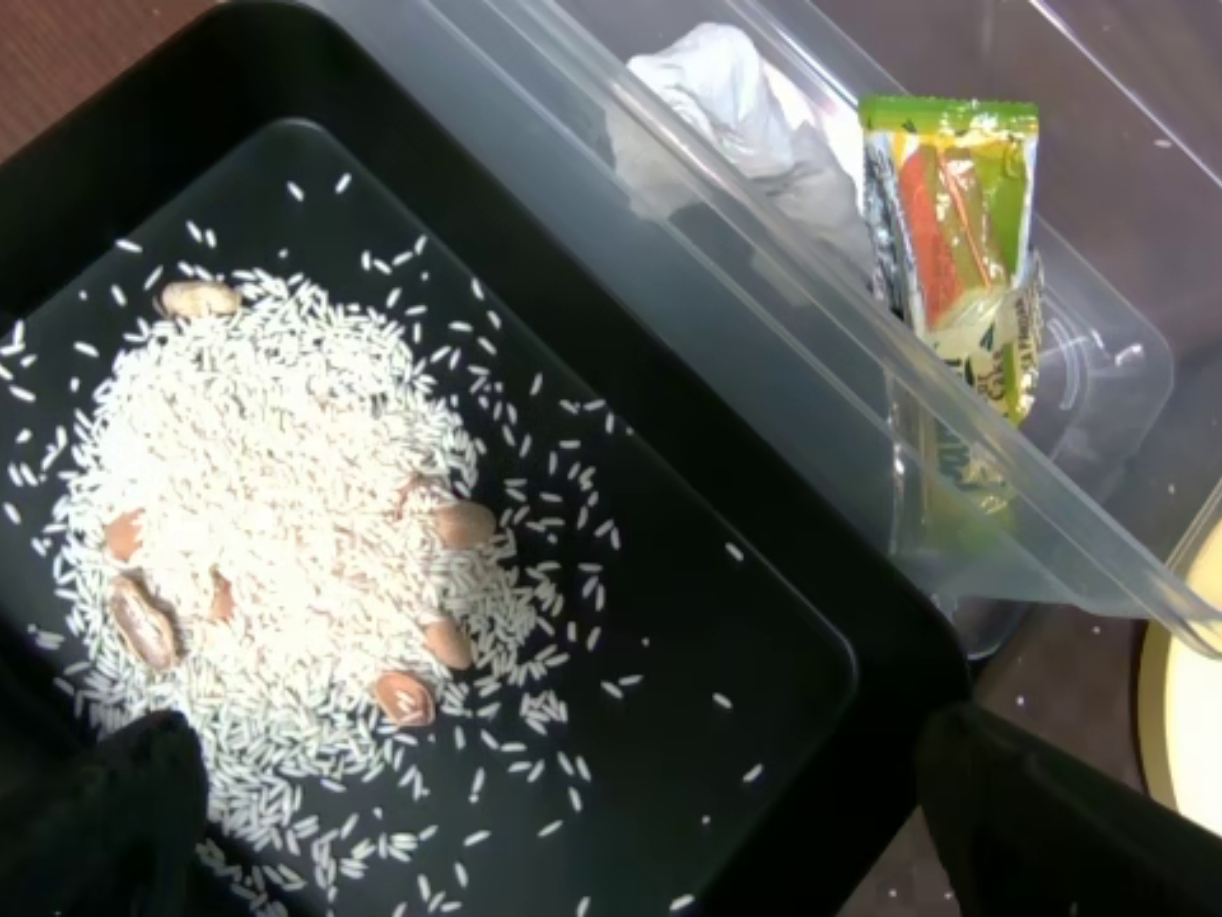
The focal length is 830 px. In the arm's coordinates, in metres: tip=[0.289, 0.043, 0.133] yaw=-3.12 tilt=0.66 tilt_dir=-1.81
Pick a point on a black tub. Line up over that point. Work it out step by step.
Black tub: at (258, 105)
Spot straight below the gripper: (455, 669)
Offset right in the image ~ -0.062 m
Offset up in the image ~ 0.159 m
Image right, in the arm's axes = (cos(yaw), sin(yaw)) = (cos(-3.12), sin(-3.12)) = (-1.000, -0.022)
Image up, in the arm's axes = (-sin(yaw), cos(yaw)) = (0.022, -1.000)
Move = offset right * image right + offset up * image up = -0.062 * (-1.000, -0.022) + 0.159 * (0.022, -1.000) = (0.065, -0.158) m
Target = tip + move = (0.289, 0.043) + (0.065, -0.158) = (0.354, -0.115) m
Distance to move = sqrt(0.065**2 + (-0.158)**2) = 0.171 m
Lined up before moving (within 0.02 m)? 0.171 >= 0.02, so no
